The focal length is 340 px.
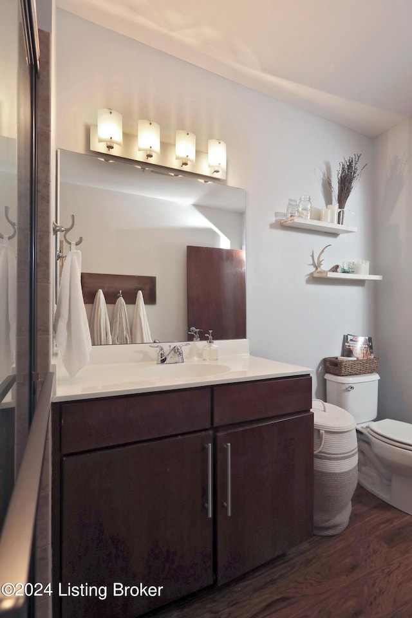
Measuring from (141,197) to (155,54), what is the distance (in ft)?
2.67

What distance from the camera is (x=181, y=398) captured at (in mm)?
1258

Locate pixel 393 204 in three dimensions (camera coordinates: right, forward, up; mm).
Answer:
(1489, 2674, 833)

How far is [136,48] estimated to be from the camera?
1.82 metres

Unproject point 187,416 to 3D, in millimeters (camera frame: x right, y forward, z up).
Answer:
(-72, 1267, -404)

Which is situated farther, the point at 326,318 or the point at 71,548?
the point at 326,318

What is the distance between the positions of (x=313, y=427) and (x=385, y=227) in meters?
1.93

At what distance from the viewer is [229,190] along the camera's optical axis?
208cm

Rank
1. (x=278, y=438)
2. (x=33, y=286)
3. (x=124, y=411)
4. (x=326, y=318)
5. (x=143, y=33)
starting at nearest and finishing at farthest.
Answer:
(x=33, y=286)
(x=124, y=411)
(x=278, y=438)
(x=143, y=33)
(x=326, y=318)

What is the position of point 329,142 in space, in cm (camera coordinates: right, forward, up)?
(94, 255, 126)

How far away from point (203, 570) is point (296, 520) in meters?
0.48

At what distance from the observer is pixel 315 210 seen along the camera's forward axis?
2.43m

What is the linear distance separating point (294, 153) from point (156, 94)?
1.03 m

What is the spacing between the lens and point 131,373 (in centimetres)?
148

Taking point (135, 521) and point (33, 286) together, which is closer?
point (33, 286)

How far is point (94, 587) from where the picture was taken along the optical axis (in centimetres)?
110

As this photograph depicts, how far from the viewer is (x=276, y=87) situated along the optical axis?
217 centimetres

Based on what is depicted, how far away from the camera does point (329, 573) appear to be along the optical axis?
147 cm

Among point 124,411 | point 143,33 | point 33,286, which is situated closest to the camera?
point 33,286

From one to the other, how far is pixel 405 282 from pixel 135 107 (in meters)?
2.25

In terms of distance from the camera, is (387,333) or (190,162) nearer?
(190,162)

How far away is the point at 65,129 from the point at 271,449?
177 cm

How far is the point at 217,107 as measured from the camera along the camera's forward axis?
2.06 m
